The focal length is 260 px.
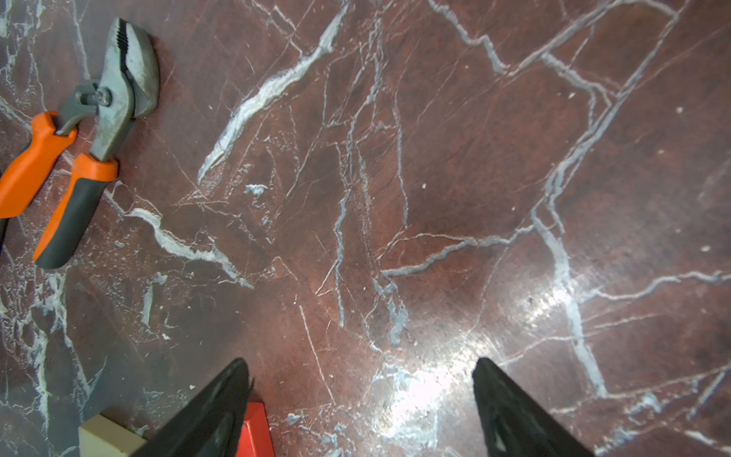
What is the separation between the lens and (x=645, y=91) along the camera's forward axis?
0.099 meters

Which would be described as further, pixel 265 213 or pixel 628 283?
pixel 265 213

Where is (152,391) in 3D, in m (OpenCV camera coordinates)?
(-0.168, 0.127, 0.208)

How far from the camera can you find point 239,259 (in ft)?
0.545

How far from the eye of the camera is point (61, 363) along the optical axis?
0.797 ft

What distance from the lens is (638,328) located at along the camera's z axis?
108mm

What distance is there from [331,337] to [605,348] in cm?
13.2

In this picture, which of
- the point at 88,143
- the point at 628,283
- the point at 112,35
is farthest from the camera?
the point at 88,143

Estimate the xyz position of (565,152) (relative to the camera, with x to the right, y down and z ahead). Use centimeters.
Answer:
(8.7, -2.8, 10.9)

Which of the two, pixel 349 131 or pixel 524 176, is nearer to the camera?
pixel 524 176

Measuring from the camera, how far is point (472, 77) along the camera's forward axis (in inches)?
4.55

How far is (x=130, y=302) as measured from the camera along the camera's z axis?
0.667 ft

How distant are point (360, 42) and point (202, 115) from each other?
0.107 meters

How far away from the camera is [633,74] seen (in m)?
0.099

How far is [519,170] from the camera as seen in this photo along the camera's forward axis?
0.115m

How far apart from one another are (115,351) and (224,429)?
21.6 cm
